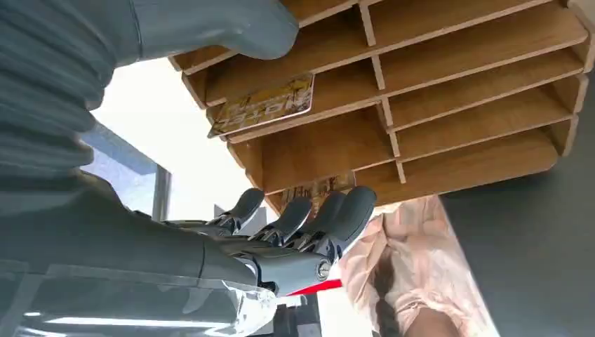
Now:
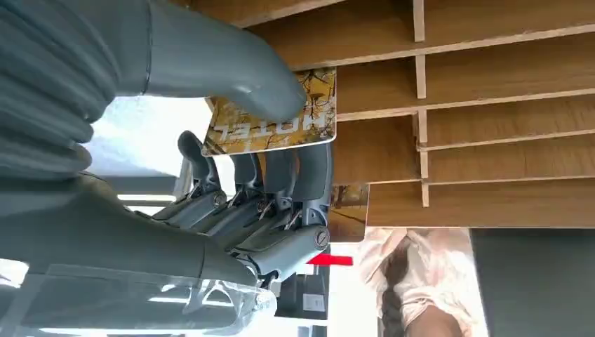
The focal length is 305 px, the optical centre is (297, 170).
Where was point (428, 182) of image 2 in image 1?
[401, 160]
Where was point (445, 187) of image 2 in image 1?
[415, 163]
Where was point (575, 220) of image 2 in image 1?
[516, 168]
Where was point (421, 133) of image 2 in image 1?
[387, 118]
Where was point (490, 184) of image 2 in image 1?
[449, 155]
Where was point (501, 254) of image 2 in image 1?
[470, 208]
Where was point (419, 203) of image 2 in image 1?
[397, 181]
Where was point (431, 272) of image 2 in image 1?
[417, 273]
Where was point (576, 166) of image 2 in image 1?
[505, 125]
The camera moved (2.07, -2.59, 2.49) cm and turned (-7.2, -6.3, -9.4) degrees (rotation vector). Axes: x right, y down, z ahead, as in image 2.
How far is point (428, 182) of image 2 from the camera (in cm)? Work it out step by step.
Same point in image 1: (401, 160)
Lens distortion: small
Corrected for the turn = (401, 160) rotated by (7.2, 6.3, 9.4) degrees = (445, 141)
Disparity in y = 141 − 182 = -41 px
Pixels from centre = 141 − 170 = -29 px
Depth = (focal length × move down − pixels from centre × move ahead) / disparity = (305 × (-2.59) − (-29) × 2.49) / (-41) = (-789.95 − (-72.21)) / (-41) = -717.74 / (-41) = 17.5 cm
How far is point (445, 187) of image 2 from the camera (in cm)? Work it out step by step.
Same point in image 1: (415, 163)
Lens distortion: small
Corrected for the turn = (415, 163) rotated by (7.2, 6.3, 9.4) degrees = (459, 147)
Disparity in y = 147 − 187 = -40 px
Pixels from centre = 147 − 170 = -23 px
Depth = (focal length × move down − pixels from centre × move ahead) / disparity = (305 × (-2.59) − (-23) × 2.49) / (-40) = (-789.95 − (-57.27)) / (-40) = -732.68 / (-40) = 18.3 cm
